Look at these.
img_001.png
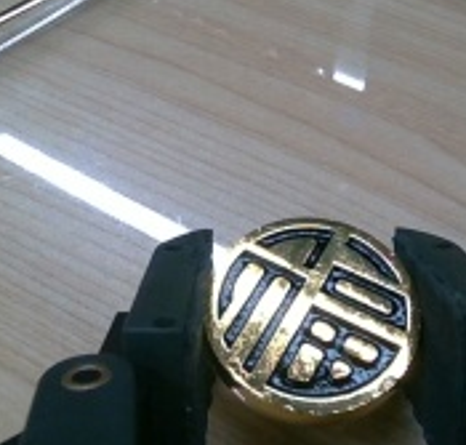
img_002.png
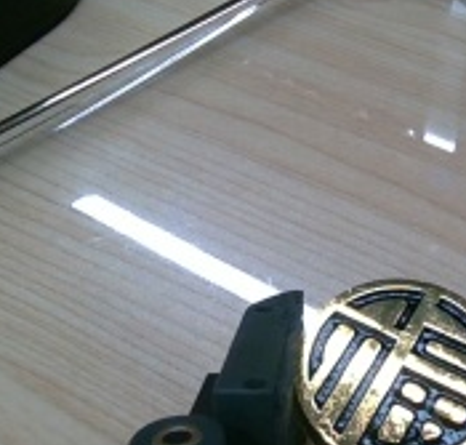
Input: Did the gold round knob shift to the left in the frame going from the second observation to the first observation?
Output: Yes
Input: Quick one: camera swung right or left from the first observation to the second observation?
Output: Left
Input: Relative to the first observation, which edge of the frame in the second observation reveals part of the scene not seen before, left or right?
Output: Left
